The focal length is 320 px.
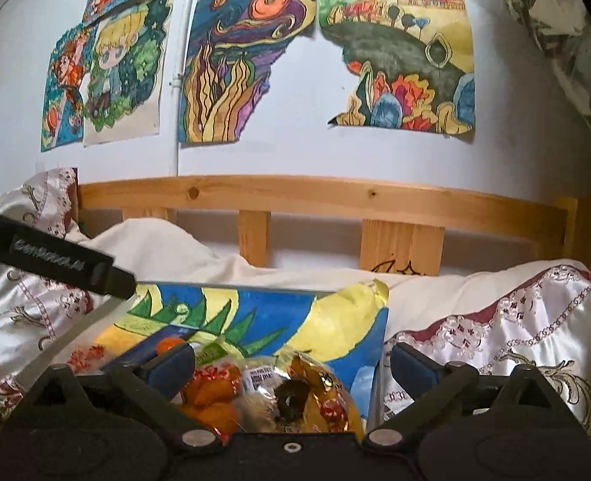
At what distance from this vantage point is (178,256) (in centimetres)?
47.7

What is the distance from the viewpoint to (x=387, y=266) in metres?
0.45

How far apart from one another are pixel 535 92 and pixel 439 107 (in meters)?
0.19

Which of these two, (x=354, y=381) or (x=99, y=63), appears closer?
(x=354, y=381)

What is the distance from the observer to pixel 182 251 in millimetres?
481

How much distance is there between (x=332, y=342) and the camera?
0.33 m

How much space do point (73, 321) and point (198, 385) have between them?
27.8cm

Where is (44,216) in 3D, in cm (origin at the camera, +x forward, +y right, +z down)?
(46.9, -47.7, -5.9)

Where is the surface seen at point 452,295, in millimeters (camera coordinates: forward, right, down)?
(338, 183, 61)

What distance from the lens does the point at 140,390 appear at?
69 millimetres

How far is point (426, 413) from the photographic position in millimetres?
60

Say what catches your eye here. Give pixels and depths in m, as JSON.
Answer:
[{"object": "orange packet", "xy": [208, 395], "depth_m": 0.215}, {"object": "shiny gold snack bag", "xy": [315, 397], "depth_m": 0.202}]

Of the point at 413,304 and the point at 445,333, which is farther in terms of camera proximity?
the point at 413,304

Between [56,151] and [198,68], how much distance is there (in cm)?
51.1

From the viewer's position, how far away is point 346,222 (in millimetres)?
479

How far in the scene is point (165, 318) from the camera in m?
0.40

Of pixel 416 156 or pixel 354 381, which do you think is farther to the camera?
pixel 416 156

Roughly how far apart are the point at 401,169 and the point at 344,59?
210mm
